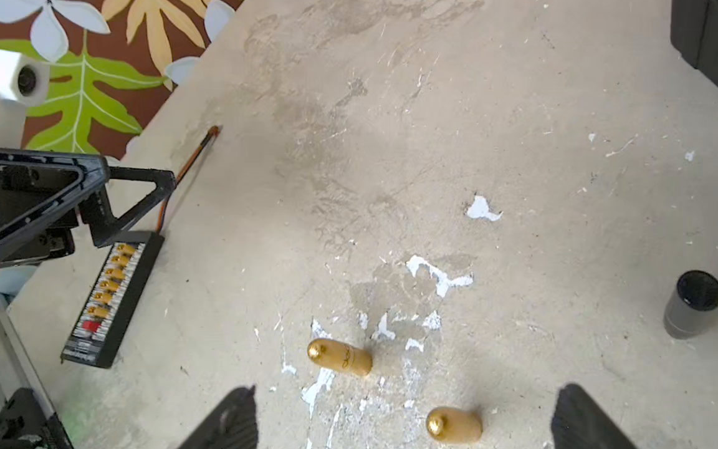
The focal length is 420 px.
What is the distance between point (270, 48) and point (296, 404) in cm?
46.3

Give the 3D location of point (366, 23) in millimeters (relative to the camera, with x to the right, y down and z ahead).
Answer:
(11, -254, 540)

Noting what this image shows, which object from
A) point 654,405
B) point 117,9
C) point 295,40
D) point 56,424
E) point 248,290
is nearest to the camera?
point 654,405

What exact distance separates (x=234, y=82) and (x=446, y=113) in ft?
1.178

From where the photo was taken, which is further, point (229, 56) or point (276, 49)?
point (229, 56)

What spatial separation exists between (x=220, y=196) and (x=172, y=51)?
339 millimetres

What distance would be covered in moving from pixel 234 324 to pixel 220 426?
0.377 m

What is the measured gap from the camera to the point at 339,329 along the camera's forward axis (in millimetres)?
389

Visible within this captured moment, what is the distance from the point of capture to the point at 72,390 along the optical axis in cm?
52.6

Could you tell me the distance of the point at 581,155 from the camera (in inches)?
13.24

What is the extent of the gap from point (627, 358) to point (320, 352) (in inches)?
8.16

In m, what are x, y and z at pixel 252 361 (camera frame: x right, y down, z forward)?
(-0.096, 0.115, 0.422)

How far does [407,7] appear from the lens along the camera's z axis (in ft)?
1.684

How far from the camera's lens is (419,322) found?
1.163 ft

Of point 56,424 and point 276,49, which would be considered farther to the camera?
point 276,49

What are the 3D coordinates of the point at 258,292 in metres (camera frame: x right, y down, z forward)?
(-0.098, 0.061, 0.450)

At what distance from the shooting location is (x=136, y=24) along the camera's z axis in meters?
0.669

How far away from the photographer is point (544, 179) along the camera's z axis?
34.5cm

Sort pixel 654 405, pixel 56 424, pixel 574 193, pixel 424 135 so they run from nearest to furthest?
pixel 654 405, pixel 574 193, pixel 424 135, pixel 56 424

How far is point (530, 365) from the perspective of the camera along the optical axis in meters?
0.303

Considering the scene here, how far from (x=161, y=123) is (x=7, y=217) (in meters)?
0.435

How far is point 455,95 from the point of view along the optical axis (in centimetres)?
42.3

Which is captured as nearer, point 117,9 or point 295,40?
point 295,40
